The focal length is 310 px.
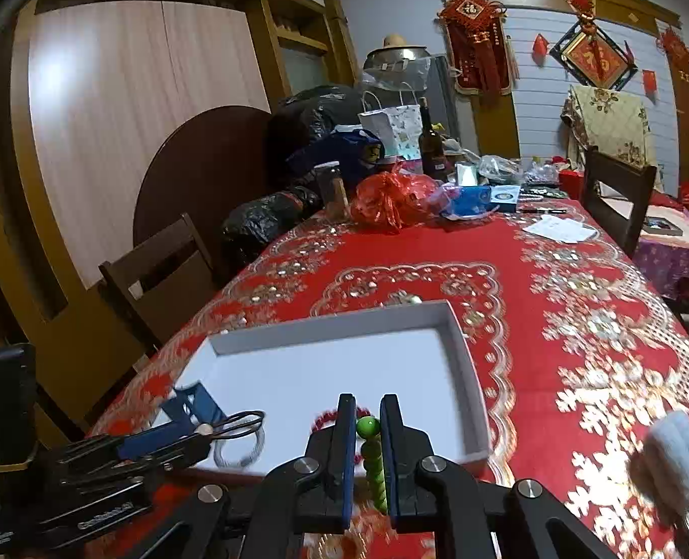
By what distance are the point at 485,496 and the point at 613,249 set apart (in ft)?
2.055

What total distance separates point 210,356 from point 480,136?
2.687 metres

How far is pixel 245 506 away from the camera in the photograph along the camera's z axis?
0.189ft

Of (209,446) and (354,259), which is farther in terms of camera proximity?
(354,259)

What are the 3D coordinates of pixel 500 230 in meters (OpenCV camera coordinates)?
(0.331, -0.116, 0.606)

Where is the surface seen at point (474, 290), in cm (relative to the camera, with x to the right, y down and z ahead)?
(18.9, 1.2, 42.5)

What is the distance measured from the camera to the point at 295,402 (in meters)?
0.309

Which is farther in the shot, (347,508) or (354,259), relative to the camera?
(354,259)

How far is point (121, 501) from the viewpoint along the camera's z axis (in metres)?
0.090

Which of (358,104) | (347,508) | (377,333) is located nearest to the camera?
(347,508)

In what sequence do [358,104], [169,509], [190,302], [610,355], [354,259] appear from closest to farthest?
[169,509]
[610,355]
[354,259]
[190,302]
[358,104]

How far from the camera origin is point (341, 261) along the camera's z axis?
0.632 meters

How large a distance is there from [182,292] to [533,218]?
1038mm

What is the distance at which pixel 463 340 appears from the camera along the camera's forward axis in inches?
11.29

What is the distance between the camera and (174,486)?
23.2cm

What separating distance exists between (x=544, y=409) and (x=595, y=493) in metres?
0.097

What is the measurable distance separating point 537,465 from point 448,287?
0.303 m

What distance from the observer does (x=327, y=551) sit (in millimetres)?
160

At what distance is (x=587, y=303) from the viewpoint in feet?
1.082

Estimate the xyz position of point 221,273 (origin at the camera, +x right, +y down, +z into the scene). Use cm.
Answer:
(-44.3, -3.0, 106.1)

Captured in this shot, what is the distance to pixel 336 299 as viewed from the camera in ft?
1.619

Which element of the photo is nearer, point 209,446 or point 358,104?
point 209,446

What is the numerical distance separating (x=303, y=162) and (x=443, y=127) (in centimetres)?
129.6
